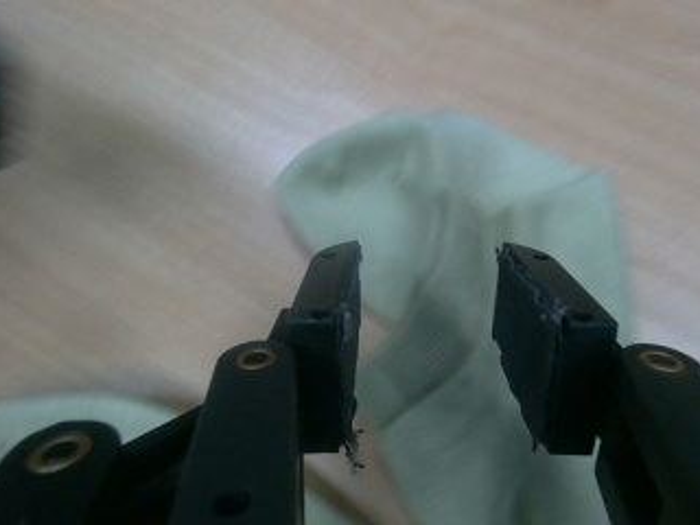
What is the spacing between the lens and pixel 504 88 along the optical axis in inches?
6.43

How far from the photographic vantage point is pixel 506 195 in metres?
0.139

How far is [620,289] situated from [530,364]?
7.5 cm

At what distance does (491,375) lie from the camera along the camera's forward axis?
0.351ft

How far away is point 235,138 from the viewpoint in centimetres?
16.5

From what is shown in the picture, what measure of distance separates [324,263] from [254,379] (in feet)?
0.112

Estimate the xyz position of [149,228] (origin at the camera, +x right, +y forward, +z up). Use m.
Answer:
(-0.063, 0.155, 0.011)

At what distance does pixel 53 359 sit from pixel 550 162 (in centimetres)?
16.2

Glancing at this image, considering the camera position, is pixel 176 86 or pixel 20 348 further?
pixel 176 86

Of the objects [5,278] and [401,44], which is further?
[401,44]

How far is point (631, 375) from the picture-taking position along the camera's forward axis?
0.204 feet

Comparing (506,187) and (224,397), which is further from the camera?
(506,187)

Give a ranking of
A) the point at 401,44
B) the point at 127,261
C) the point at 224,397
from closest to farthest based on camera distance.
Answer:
the point at 224,397, the point at 127,261, the point at 401,44

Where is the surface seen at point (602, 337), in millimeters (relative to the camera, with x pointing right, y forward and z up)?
(37, 67, -11)

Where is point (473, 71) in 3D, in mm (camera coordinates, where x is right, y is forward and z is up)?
(44, 167, 69)

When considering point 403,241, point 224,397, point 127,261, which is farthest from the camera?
point 127,261

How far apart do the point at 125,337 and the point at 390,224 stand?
0.276ft

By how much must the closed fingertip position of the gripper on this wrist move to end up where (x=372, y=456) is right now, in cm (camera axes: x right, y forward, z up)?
(-1.1, 0.1, -3.9)

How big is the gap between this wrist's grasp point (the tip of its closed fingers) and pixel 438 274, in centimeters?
1.1

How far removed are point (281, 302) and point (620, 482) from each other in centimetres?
10.0

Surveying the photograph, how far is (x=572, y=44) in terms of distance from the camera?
0.168 metres

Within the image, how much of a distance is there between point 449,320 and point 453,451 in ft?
0.096

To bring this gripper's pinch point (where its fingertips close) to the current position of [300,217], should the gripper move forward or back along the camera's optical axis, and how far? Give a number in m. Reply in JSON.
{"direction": "forward", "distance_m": 0.039}

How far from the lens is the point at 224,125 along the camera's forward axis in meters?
0.167

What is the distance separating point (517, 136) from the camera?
0.510ft

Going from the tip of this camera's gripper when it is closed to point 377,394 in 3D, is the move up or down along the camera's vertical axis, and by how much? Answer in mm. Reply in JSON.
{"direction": "down", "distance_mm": 25}

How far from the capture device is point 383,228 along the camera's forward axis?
0.452 feet
